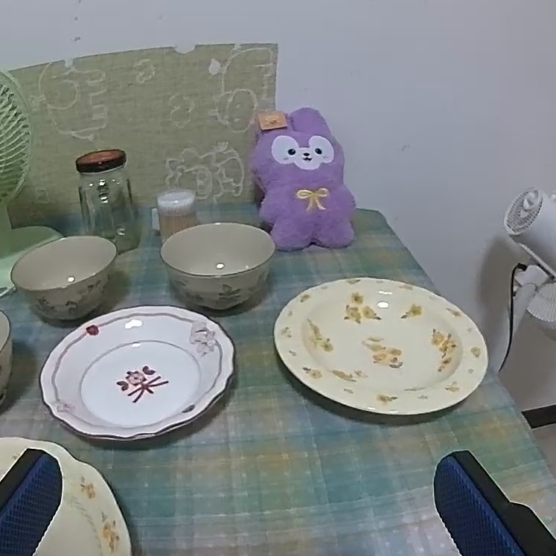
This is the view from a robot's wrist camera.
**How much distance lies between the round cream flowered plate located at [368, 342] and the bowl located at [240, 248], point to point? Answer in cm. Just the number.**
18.5

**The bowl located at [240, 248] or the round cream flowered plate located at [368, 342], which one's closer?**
round cream flowered plate

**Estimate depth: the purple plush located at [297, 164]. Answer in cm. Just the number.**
60.2

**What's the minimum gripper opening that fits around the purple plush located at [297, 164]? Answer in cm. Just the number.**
11.8

